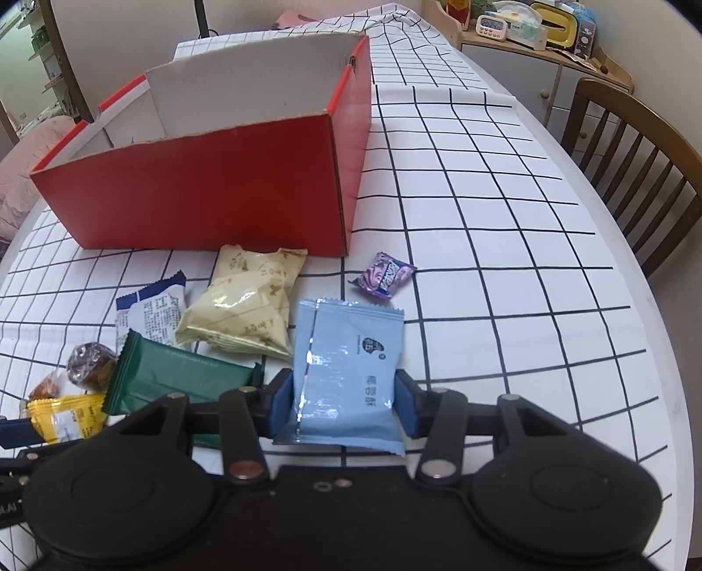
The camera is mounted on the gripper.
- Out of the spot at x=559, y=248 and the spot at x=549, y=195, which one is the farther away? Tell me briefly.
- The spot at x=549, y=195 is further.
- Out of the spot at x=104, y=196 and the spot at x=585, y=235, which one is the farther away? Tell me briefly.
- The spot at x=585, y=235 is further.
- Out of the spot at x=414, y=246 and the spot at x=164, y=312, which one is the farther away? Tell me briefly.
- The spot at x=414, y=246 is further.
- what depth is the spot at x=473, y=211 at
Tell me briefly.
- It's about 0.248m away.
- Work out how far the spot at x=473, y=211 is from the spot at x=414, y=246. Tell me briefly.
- Close to 0.067m.
